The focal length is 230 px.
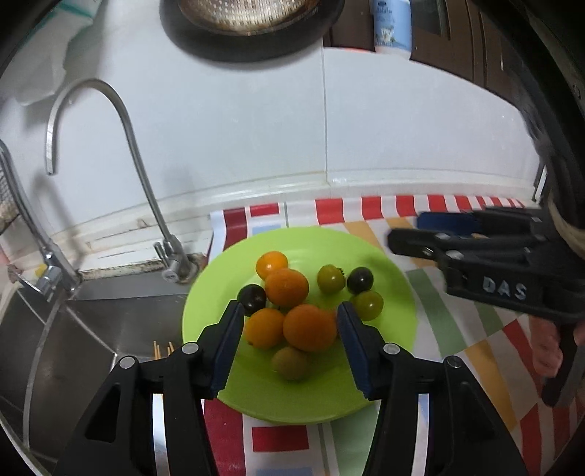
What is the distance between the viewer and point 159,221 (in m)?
0.23

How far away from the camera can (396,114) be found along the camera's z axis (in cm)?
26.6

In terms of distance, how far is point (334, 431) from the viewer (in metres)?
0.12

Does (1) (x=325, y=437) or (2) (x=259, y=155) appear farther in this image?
(2) (x=259, y=155)

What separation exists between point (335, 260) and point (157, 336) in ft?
0.75

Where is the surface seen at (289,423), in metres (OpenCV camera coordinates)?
(-0.001, 0.119, 0.120)

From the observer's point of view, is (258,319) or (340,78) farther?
(340,78)

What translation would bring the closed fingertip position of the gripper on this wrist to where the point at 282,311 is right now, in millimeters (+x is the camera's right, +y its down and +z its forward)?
(-6, 24, 74)

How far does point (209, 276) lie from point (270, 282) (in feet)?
0.26

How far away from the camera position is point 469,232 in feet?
0.42

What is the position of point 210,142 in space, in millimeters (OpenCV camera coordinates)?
(-109, -146, 270)

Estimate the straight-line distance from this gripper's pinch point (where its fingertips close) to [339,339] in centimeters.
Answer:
7.9

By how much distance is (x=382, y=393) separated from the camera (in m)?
0.06

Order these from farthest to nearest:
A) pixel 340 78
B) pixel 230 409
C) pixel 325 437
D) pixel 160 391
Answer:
pixel 340 78 → pixel 230 409 → pixel 325 437 → pixel 160 391

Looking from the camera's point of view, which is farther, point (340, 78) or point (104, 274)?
point (104, 274)

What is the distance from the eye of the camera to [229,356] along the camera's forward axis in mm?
87

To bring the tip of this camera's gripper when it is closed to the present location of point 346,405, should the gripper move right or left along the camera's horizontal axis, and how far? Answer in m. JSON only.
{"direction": "right", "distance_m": 0.040}

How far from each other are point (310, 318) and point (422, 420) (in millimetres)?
131

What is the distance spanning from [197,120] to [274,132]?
108 millimetres

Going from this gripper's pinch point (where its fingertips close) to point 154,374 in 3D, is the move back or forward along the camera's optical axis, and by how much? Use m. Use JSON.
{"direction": "back", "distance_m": 0.066}

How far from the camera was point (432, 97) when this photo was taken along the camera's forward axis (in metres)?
0.24

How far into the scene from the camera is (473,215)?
127 millimetres

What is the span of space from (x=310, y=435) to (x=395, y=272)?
0.17 metres

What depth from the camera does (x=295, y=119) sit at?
26.5 centimetres

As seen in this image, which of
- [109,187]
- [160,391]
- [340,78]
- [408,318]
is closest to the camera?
[160,391]

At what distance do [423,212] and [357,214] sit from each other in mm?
174

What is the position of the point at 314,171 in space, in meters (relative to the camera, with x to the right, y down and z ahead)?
(0.036, -0.115, 0.319)
